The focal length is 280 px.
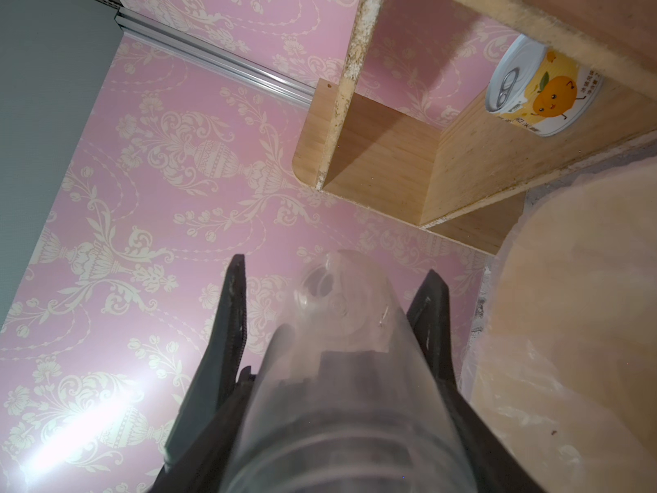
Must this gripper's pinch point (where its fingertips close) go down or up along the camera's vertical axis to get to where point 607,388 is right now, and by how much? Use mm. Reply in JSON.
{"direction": "down", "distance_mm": 48}

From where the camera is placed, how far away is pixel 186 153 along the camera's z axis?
638mm

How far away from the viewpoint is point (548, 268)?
19.7 centimetres

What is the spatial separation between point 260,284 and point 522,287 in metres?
0.533

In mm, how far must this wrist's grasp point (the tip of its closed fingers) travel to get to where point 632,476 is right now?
192

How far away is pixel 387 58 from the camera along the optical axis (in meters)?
0.499

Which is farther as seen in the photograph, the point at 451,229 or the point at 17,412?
the point at 17,412

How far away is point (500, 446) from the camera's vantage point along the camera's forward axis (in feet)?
0.210

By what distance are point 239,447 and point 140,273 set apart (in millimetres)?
667

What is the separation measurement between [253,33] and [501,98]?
0.500m

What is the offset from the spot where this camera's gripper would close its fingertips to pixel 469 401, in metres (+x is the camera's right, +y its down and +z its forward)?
(0.101, 0.058, 0.106)

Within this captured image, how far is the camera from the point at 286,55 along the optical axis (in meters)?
0.577

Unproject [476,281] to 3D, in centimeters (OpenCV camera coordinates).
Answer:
(38.6, 8.4, 69.7)

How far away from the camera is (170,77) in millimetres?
641

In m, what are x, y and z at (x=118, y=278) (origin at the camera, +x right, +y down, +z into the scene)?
(-0.445, 0.063, 0.613)

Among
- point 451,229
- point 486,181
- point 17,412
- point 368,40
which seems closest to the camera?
point 368,40

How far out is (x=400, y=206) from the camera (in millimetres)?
525

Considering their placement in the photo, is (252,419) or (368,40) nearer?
(252,419)

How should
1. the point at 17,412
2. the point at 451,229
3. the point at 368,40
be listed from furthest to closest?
the point at 17,412 → the point at 451,229 → the point at 368,40

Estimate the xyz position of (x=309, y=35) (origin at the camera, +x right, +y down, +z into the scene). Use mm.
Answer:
(-34, -365, 509)

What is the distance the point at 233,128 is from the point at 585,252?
2.187 feet

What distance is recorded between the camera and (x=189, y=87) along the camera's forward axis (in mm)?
644

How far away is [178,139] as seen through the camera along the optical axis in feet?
2.089

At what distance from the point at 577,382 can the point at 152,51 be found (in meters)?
0.883

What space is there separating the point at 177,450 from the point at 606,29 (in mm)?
274

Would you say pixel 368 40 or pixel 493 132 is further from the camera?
pixel 493 132

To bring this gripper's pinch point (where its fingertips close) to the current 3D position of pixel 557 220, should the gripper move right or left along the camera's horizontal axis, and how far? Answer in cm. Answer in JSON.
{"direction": "right", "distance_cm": 15.2}
